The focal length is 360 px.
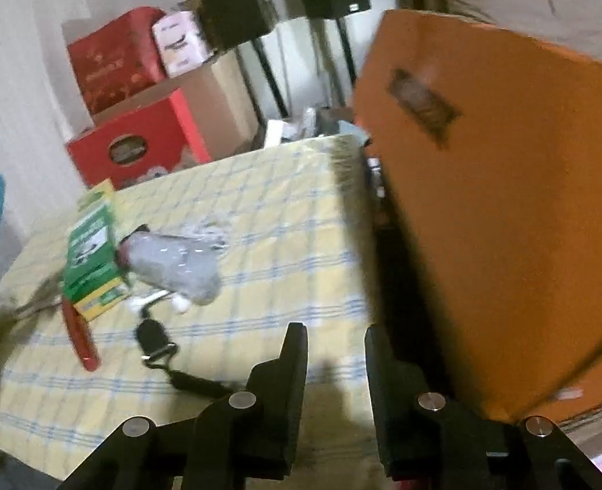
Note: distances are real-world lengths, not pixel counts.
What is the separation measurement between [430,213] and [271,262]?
16.3 centimetres

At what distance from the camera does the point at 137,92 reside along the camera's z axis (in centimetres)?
75.3

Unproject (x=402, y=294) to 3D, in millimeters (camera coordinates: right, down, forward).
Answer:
(65, 33, 223)

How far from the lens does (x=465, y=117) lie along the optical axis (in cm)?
11.3

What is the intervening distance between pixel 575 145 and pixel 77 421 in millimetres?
312

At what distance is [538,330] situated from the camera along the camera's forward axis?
0.074m

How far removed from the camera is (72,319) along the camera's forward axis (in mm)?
270

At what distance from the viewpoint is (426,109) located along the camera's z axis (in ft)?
0.483

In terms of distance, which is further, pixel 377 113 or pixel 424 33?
pixel 377 113

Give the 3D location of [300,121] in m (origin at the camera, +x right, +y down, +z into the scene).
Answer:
(-0.005, -0.289, 0.799)

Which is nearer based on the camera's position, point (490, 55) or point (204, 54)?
point (490, 55)

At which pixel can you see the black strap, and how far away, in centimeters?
(153, 335), 24.0 centimeters

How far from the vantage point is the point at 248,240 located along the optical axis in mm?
309

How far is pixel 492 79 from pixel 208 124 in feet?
2.712

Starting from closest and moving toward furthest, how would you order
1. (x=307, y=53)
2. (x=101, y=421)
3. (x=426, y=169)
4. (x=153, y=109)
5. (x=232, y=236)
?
(x=426, y=169)
(x=101, y=421)
(x=232, y=236)
(x=153, y=109)
(x=307, y=53)

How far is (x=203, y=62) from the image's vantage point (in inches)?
30.96

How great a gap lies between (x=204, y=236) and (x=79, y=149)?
26.16 inches

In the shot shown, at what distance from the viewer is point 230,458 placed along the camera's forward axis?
0.212ft

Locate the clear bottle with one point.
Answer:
(176,267)
